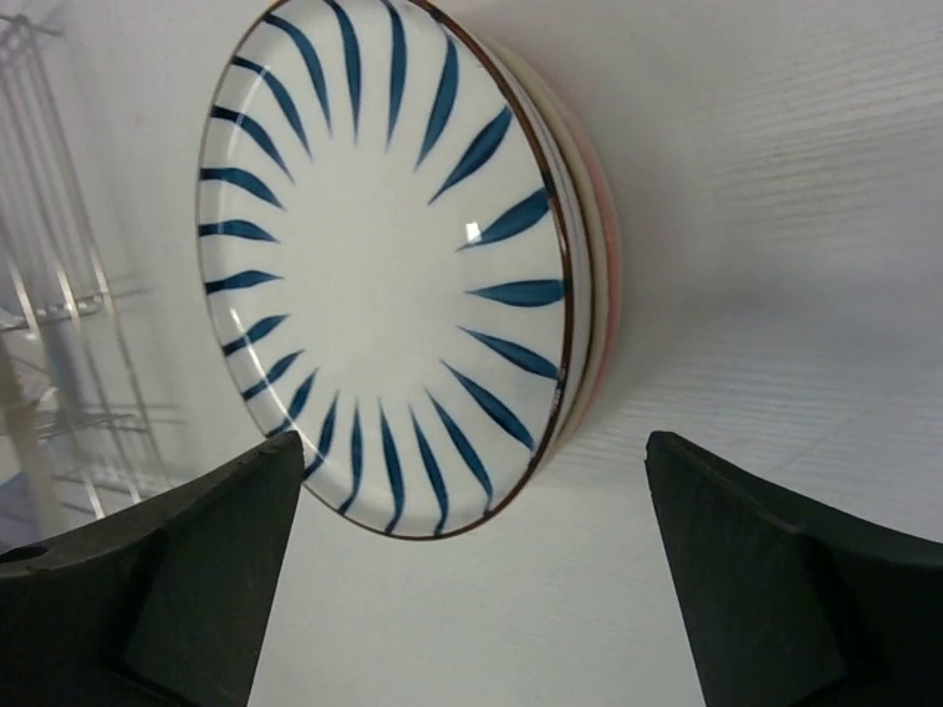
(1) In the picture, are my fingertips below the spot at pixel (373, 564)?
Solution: no
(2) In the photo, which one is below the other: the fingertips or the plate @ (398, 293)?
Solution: the fingertips
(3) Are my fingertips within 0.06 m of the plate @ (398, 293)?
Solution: no
